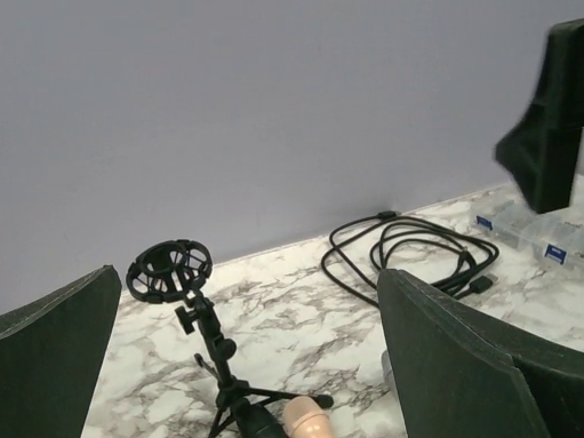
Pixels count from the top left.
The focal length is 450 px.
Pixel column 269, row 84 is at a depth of 66.0 centimetres.
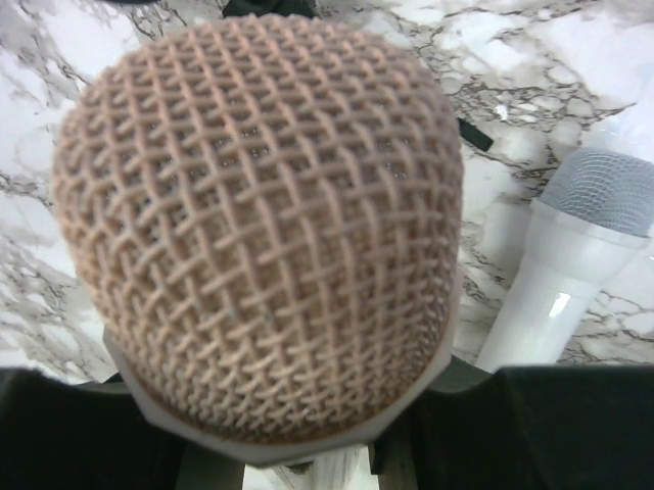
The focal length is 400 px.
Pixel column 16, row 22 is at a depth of 28.4 centimetres.
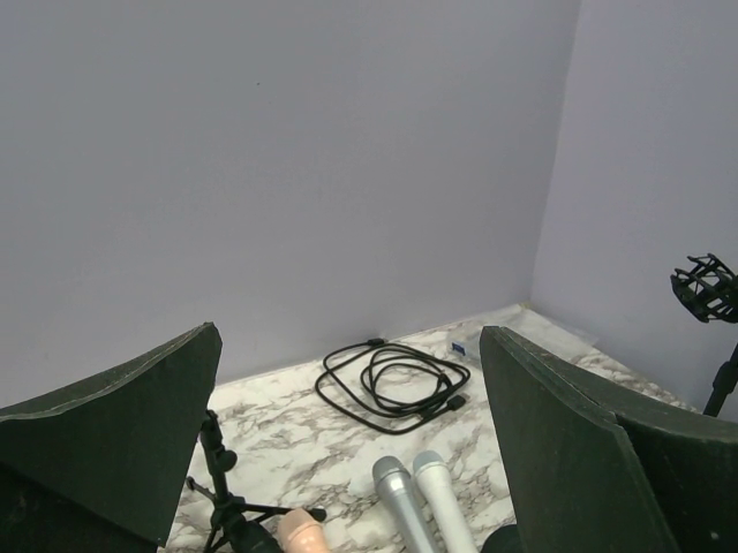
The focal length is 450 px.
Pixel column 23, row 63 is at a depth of 52.4 centimetres.
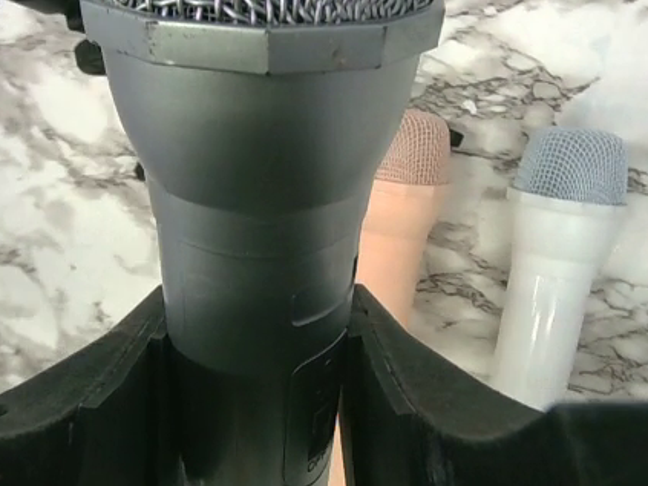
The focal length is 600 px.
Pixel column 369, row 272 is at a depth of 28.2 centimetres.
